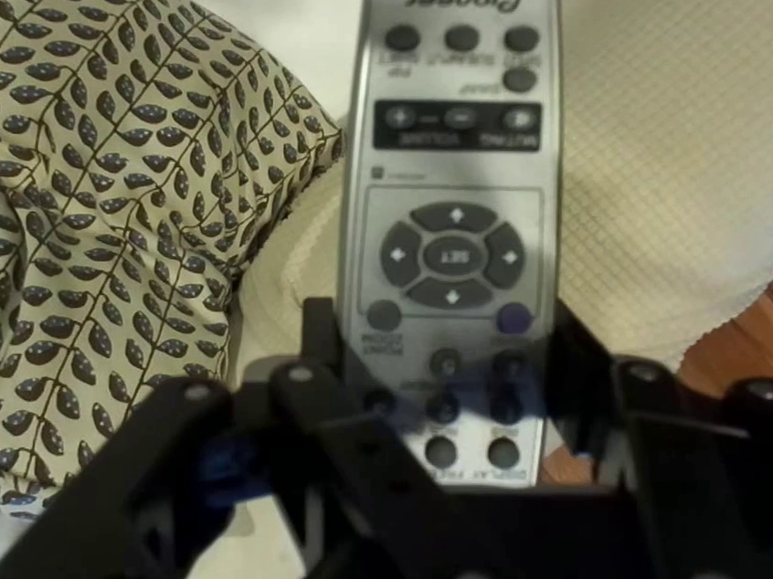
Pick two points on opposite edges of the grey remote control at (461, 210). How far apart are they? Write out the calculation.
Actual span ≈ 4.6 cm
Edges: (343, 207), (557, 214)
Apparent span = sqrt((557 - 343)^2 + (214 - 207)^2) = 214 px
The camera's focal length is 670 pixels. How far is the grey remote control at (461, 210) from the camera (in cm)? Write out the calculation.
Depth = focal length * actual span / apparent span = 670 * 4.6 / 214 = 14.4 cm
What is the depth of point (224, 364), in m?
0.433
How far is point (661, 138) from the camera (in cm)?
37.6
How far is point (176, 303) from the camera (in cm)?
43.0
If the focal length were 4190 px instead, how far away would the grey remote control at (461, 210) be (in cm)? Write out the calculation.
Depth = focal length * actual span / apparent span = 4190 * 4.6 / 214 = 90.1 cm
